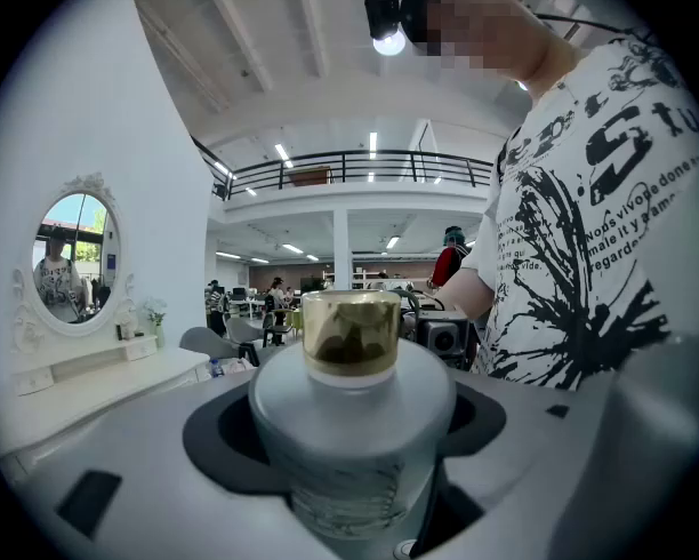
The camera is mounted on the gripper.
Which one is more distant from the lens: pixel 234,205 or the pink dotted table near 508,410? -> not in view
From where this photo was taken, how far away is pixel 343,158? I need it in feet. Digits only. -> 9.6
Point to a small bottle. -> 352,424
